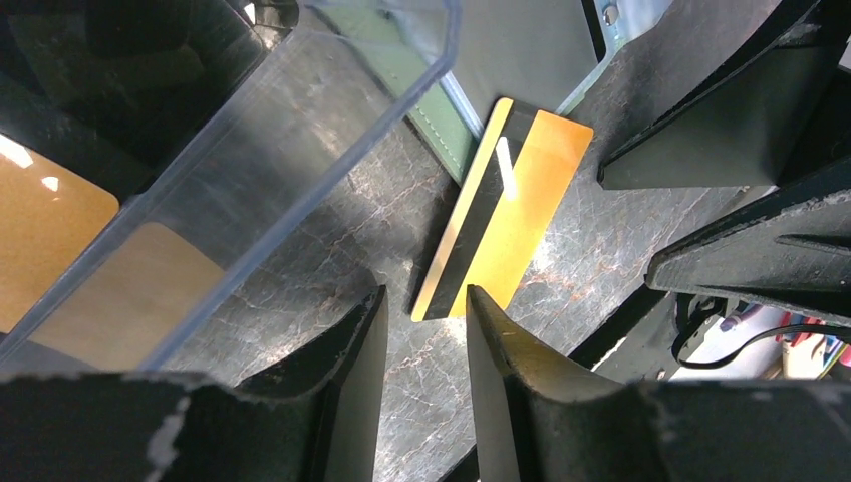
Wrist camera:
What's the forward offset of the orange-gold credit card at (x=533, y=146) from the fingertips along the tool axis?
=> 39 millimetres from the fingertips.
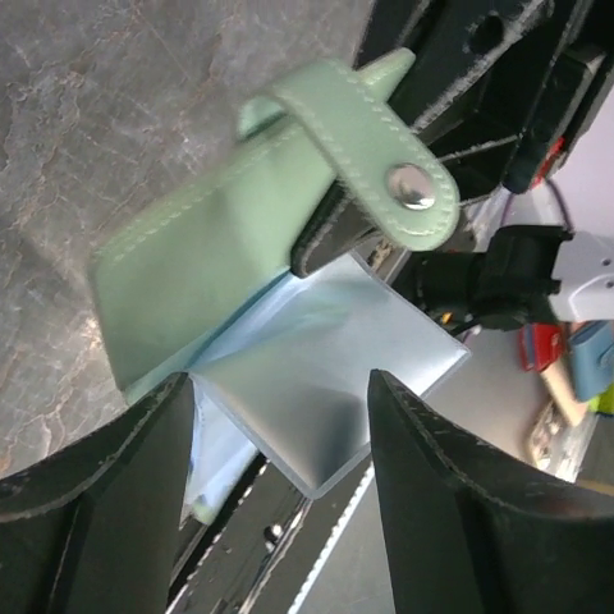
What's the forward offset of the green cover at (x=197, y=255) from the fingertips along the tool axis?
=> 11 millimetres from the fingertips.
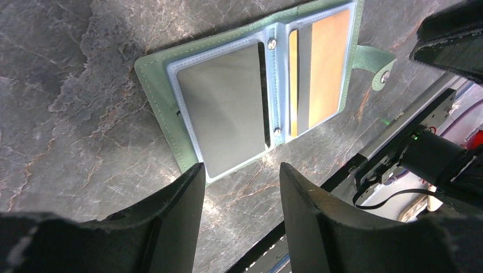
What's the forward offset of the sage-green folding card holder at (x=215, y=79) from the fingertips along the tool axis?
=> 31 millimetres from the fingertips.
